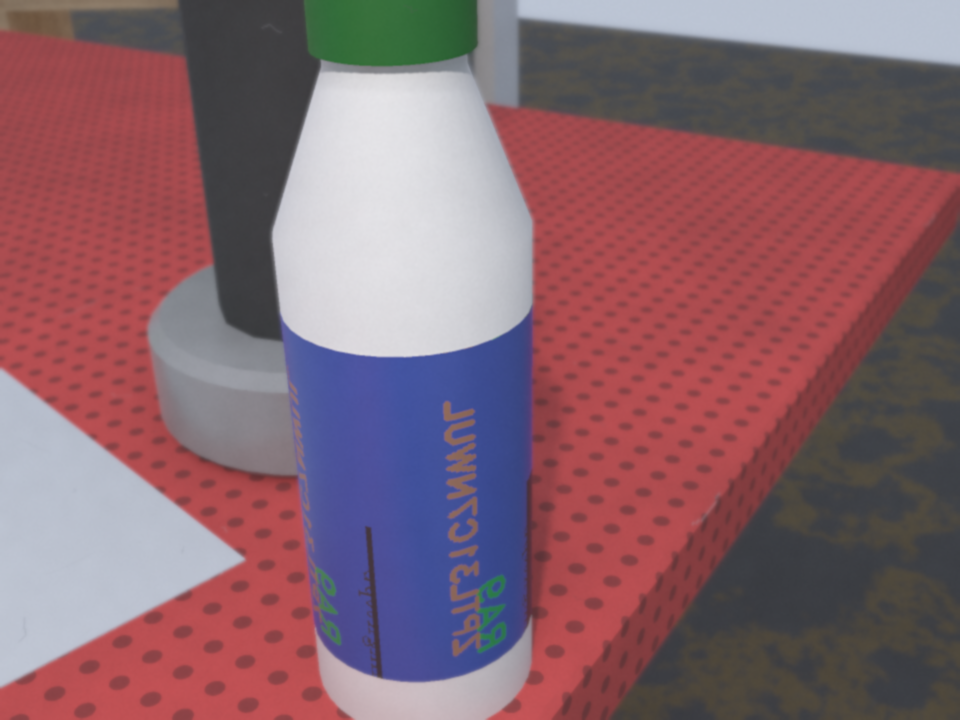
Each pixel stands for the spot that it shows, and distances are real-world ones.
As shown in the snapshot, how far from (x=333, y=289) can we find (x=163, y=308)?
0.173 metres

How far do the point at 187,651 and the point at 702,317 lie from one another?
9.10 inches

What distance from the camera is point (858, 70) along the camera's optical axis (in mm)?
4080

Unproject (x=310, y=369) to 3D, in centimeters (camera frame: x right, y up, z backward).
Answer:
(-3.1, -0.2, -21.4)

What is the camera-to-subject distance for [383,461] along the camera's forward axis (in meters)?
0.215

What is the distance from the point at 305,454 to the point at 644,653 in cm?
12.1

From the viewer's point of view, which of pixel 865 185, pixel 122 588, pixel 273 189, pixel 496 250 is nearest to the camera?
pixel 496 250

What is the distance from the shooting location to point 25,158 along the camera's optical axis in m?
0.610

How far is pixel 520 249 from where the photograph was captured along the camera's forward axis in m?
0.209

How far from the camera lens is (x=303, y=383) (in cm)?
21.7

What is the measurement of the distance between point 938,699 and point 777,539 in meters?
0.345

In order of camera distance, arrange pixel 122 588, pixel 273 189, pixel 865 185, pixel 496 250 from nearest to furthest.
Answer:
pixel 496 250, pixel 122 588, pixel 273 189, pixel 865 185

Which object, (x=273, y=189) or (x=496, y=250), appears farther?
(x=273, y=189)

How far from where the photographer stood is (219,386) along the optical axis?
32.2 centimetres

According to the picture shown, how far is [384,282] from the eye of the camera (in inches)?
7.79

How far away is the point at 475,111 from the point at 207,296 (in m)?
0.185

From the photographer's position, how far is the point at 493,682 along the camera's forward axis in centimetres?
24.8

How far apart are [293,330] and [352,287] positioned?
2.0cm

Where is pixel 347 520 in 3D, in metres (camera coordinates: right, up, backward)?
(-0.026, -0.031, -0.225)

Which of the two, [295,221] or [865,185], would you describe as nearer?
[295,221]

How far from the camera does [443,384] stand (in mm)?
208

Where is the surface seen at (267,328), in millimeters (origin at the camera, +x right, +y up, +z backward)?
(-62, 9, -336)
